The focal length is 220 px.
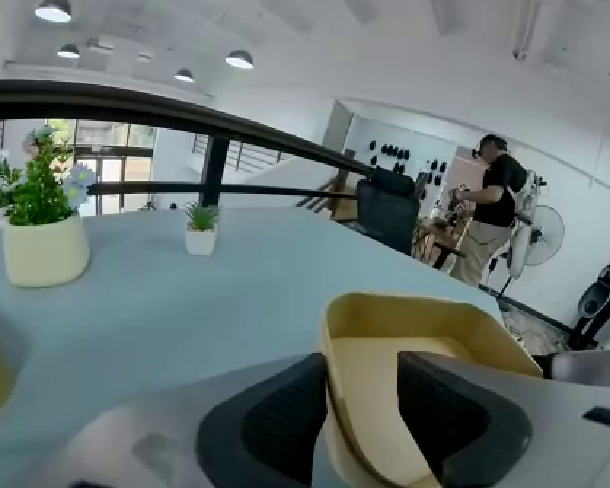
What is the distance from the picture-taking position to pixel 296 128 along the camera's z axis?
4488 millimetres

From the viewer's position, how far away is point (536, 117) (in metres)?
1.62

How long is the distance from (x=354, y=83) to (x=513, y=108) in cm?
254.2

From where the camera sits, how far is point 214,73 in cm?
500.5

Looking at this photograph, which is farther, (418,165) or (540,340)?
(418,165)

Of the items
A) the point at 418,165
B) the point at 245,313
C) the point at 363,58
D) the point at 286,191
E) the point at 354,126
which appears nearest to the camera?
the point at 245,313

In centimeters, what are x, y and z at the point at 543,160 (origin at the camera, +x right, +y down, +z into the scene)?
(301.1, -113.9, 170.6)

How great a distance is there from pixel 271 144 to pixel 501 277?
3.34 meters

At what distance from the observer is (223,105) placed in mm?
5543

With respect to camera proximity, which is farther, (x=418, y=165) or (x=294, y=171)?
(x=418, y=165)

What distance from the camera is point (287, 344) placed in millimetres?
249

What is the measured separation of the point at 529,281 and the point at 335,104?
4757mm

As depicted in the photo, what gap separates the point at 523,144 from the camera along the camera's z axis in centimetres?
183.9

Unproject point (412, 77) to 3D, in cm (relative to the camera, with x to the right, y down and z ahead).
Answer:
(149.6, -256.8, 260.4)

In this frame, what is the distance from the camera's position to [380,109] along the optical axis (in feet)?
13.15

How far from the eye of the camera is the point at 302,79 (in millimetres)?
3882

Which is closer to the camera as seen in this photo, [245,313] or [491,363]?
[491,363]

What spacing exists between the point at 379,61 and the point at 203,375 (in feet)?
14.10

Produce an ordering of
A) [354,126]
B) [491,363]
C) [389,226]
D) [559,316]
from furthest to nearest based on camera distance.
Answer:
[354,126], [559,316], [389,226], [491,363]

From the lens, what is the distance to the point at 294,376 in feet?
0.26

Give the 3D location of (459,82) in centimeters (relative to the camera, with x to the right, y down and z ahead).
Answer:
(203.9, -235.3, 219.4)

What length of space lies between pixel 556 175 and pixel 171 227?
12.294 ft

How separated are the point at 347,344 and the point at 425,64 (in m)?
3.98
